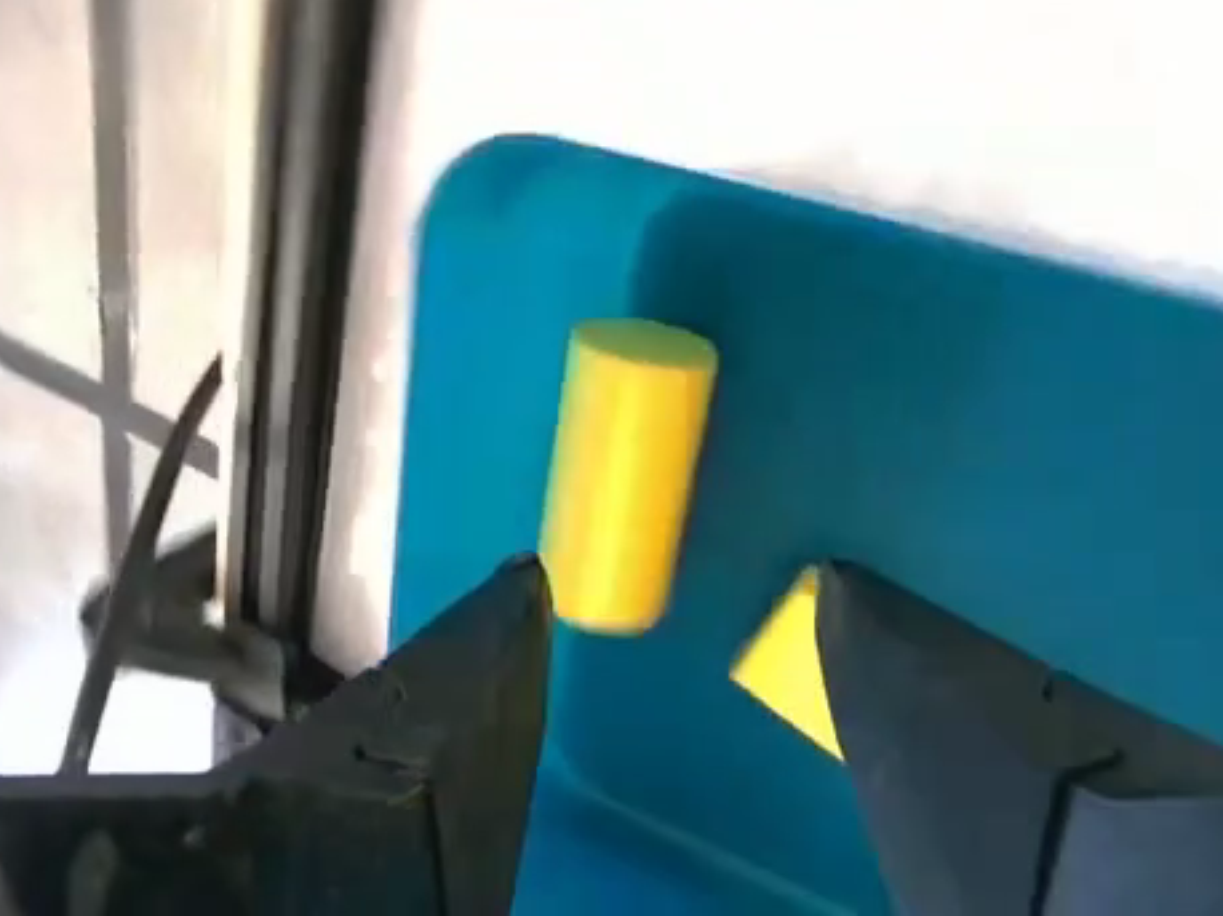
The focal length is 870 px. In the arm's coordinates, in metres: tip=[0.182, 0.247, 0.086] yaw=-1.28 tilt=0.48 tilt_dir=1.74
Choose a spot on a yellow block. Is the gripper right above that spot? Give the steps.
Yellow block: pixel (639, 364)
Spot straight below the gripper: (858, 413)
Error right in the picture ~ -0.035 m
Error up in the picture ~ 0.016 m
Picture right, in the arm's axes = (cos(yaw), sin(yaw)) = (cos(-1.28), sin(-1.28)) = (0.287, -0.958)
Picture up, in the arm's axes = (-sin(yaw), cos(yaw)) = (0.958, 0.287)
Move = error right * picture right + error up * picture up = -0.035 * (0.287, -0.958) + 0.016 * (0.958, 0.287) = (0.005, 0.038) m
Target = tip + move = (0.182, 0.247) + (0.005, 0.038) = (0.187, 0.285) m
Distance to move = sqrt(0.005**2 + 0.038**2) = 0.038 m
Lined up (within 0.02 m)? 0.038 >= 0.02, so no
